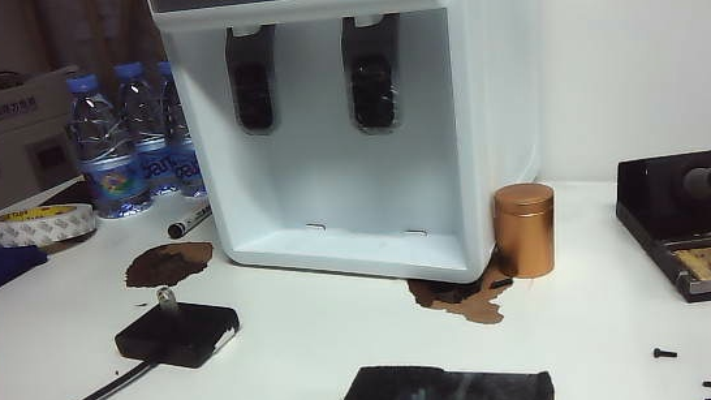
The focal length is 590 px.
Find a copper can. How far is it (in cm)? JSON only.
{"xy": [522, 203], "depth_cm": 44.9}
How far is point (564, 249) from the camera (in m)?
0.506
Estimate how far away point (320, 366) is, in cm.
39.8
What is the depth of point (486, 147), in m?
0.445
